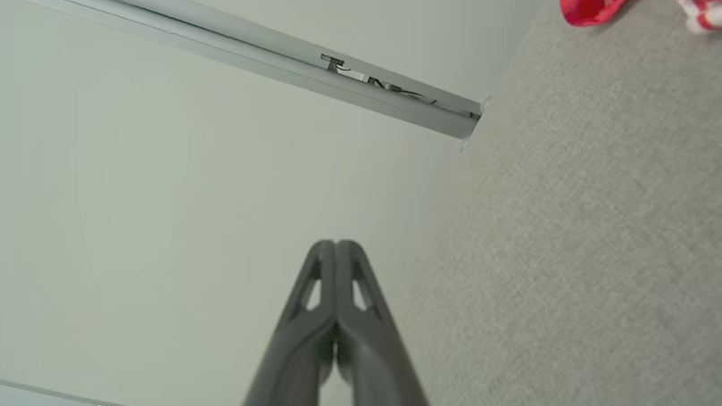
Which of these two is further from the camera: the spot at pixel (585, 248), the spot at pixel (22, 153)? the spot at pixel (22, 153)
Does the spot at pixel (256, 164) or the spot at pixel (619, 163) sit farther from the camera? the spot at pixel (256, 164)
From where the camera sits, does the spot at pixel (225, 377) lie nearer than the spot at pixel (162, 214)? no
